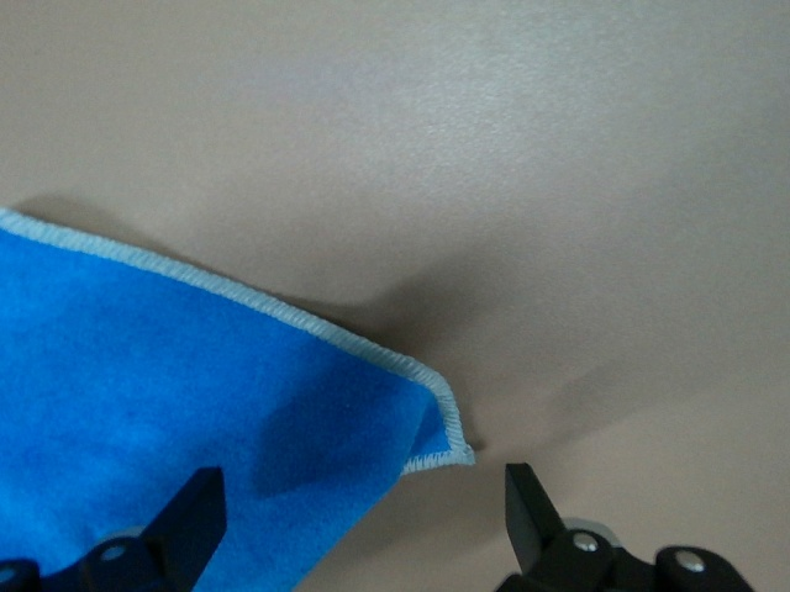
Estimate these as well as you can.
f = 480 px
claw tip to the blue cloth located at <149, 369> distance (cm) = 8
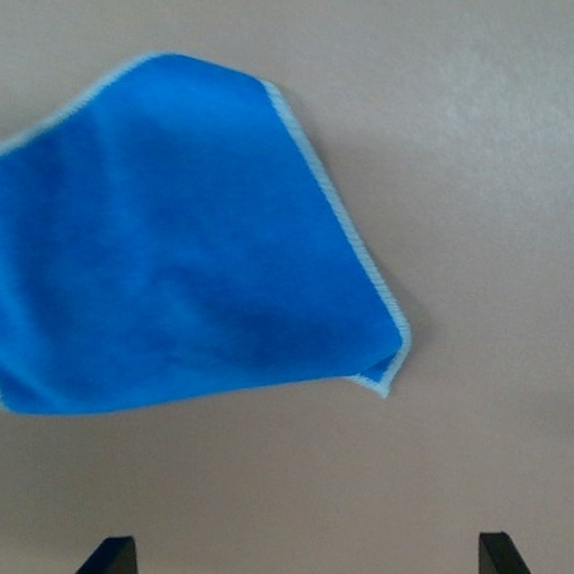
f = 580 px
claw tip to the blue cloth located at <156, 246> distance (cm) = 21
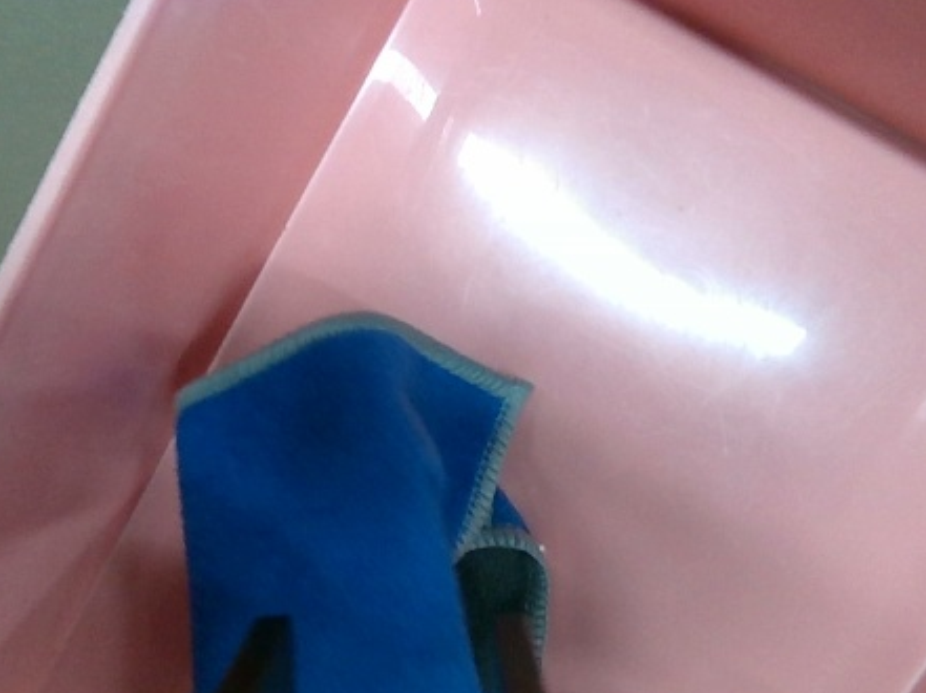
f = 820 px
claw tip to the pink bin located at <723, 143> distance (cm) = 16
